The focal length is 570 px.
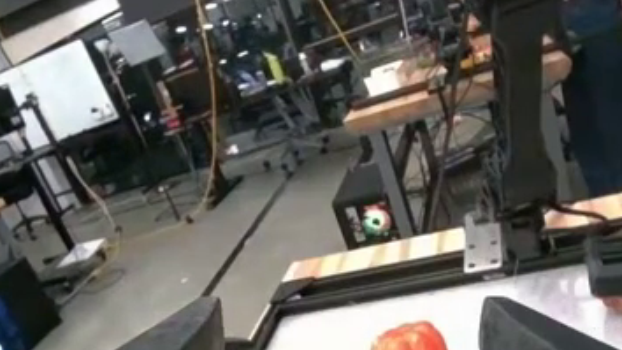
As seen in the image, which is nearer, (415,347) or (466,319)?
(415,347)

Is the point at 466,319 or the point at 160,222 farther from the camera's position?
the point at 160,222

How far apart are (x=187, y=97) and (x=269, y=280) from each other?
203.1cm

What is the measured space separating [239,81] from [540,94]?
164.43 inches

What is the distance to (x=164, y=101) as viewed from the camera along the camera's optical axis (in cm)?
444.8

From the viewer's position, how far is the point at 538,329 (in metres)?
0.087

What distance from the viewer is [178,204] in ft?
16.307

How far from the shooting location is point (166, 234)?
172.97 inches

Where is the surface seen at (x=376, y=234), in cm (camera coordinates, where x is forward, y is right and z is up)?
(245.3, 28.3, -26.1)

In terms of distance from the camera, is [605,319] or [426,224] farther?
[426,224]

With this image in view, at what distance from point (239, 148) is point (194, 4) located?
1247mm

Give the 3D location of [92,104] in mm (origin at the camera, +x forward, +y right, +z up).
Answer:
(4472, -1712, 542)

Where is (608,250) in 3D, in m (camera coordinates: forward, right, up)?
(0.583, 0.306, -0.078)

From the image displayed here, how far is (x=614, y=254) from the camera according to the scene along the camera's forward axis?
0.575 m

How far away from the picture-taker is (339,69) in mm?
4350

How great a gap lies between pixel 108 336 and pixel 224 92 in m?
2.286

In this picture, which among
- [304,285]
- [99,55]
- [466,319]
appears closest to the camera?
[466,319]

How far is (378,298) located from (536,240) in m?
0.227

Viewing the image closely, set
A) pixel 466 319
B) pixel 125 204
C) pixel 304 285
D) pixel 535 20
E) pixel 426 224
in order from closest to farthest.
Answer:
pixel 535 20, pixel 466 319, pixel 304 285, pixel 426 224, pixel 125 204

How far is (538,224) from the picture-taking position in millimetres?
746

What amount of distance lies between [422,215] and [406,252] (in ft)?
5.342

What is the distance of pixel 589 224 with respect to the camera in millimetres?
782

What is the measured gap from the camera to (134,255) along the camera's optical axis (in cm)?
415.3
